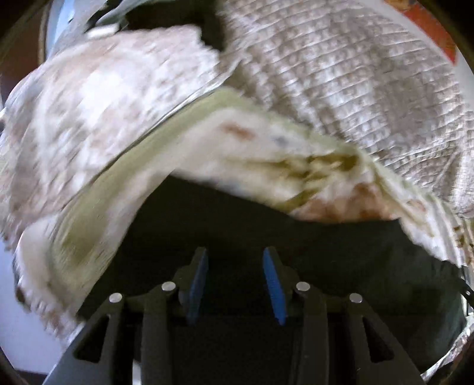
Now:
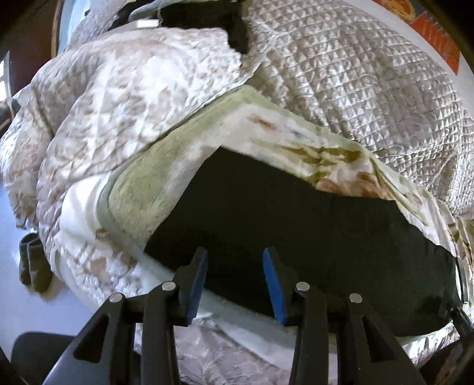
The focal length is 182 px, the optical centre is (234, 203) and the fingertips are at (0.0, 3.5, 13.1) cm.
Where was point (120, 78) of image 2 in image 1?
[58, 103]
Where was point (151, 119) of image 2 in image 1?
[97, 145]
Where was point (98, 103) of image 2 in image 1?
[41, 136]
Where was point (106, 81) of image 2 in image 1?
[45, 110]
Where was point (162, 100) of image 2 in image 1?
[106, 121]
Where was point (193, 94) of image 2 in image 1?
[149, 107]
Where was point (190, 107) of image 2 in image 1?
[146, 122]
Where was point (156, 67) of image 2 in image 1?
[97, 84]
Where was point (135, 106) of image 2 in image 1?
[77, 132]
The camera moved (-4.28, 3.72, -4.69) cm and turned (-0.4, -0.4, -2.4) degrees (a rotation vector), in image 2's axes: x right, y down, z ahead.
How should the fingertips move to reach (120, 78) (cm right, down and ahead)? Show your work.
In image 1: (58, 103)
Lens distortion: too large to triangulate
Depth by eye ≈ 14.5 cm
Right of the camera ≈ -13.4 cm
Down from the camera ≈ -14.8 cm
From the fingertips = (right, down, depth) − fingertips = (-13.4, -14.8, 14.5) − (0.0, 3.5, 13.1) = (-13.4, -18.3, 1.4) cm
Is that point where the fingertips would close? no
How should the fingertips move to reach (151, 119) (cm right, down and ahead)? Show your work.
In image 1: (97, 145)
Lens distortion: too large to triangulate
Depth by eye ≈ 20.2 cm
Right of the camera ≈ -10.7 cm
Down from the camera ≈ -10.9 cm
From the fingertips = (right, down, depth) − fingertips = (-10.7, -10.9, 20.2) − (0.0, 3.5, 13.1) = (-10.7, -14.4, 7.1) cm
Is that point where the fingertips would close? no
